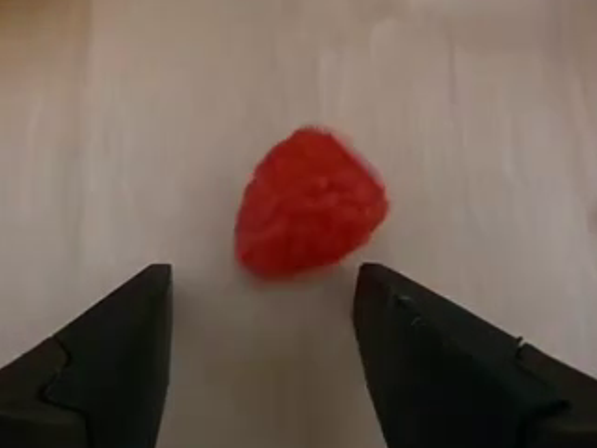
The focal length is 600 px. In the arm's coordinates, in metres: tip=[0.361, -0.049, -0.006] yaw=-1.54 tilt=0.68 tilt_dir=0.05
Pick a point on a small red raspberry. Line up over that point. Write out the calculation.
Small red raspberry: pixel (311, 203)
Where the gripper would land: (265, 296)
Gap right in the picture: about 0.006 m
Gap up in the picture: about 0.012 m
Picture right, in the arm's axes = (cos(yaw), sin(yaw)) = (cos(-1.54), sin(-1.54)) = (0.031, -1.000)
Picture up, in the arm's axes = (-sin(yaw), cos(yaw)) = (1.000, 0.031)
Move = gap right * picture right + gap up * picture up = 0.006 * (0.031, -1.000) + 0.012 * (1.000, 0.031) = (0.012, -0.006) m
New position = tip + move = (0.361, -0.049) + (0.012, -0.006) = (0.373, -0.055) m
Length of the move = sqrt(0.012^2 + (-0.006)^2) = 0.013 m
Lined up to begin with (within 0.02 m)? 0.013 < 0.02, so yes
